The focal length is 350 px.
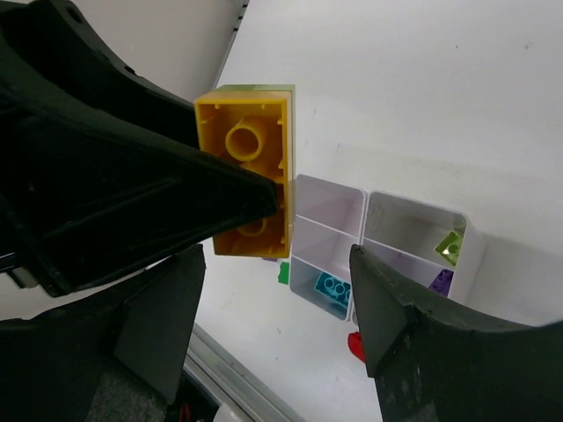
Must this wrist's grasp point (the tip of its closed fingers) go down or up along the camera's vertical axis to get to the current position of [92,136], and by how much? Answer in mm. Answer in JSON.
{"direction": "up", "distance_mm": 42}

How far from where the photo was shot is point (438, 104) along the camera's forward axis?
45.7 centimetres

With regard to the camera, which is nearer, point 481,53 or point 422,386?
point 422,386

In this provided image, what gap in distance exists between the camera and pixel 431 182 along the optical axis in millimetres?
440

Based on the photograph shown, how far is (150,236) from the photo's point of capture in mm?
128

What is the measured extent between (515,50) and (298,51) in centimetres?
35.7

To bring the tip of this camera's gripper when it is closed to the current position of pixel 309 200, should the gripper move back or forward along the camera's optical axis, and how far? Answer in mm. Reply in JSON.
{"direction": "forward", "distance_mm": 280}

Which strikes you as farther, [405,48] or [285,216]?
[405,48]

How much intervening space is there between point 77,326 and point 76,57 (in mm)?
135

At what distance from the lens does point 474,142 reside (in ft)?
1.375

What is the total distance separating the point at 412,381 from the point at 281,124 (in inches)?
3.45

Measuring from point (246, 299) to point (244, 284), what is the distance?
0.086ft

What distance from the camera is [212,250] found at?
0.661 metres

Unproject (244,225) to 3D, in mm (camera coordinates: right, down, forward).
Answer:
(-18, 7, 143)

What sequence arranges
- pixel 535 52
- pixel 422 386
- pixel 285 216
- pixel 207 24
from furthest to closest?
pixel 207 24
pixel 535 52
pixel 285 216
pixel 422 386

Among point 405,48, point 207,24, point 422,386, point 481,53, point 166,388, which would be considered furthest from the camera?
point 207,24

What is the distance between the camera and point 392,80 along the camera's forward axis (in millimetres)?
506

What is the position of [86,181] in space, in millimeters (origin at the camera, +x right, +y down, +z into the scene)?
(-69, -9, 117)

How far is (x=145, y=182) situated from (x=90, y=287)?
1.69 inches

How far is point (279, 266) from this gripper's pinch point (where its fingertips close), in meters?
0.415

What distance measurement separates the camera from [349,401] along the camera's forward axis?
441 mm

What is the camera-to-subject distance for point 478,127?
0.419 meters

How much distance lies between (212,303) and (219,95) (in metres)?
0.563

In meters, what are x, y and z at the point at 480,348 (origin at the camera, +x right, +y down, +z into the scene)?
(0.026, 0.019, 0.047)

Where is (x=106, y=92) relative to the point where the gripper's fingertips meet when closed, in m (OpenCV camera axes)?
(-0.077, -0.072, 0.006)

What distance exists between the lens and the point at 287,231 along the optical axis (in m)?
0.140

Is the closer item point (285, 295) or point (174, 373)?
point (174, 373)
